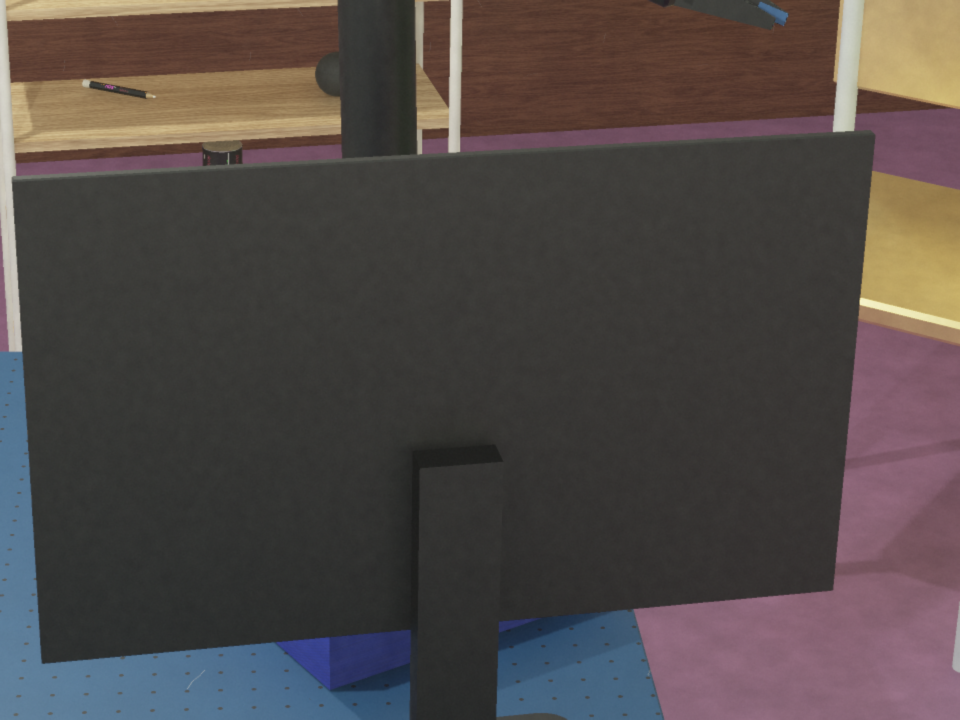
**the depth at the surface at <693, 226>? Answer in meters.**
Roughly 1.59 metres.

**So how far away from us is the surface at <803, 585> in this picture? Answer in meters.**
Roughly 1.73 metres.

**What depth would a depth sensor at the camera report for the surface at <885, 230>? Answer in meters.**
Roughly 3.16 metres.

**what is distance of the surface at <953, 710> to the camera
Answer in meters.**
Roughly 2.99 metres.

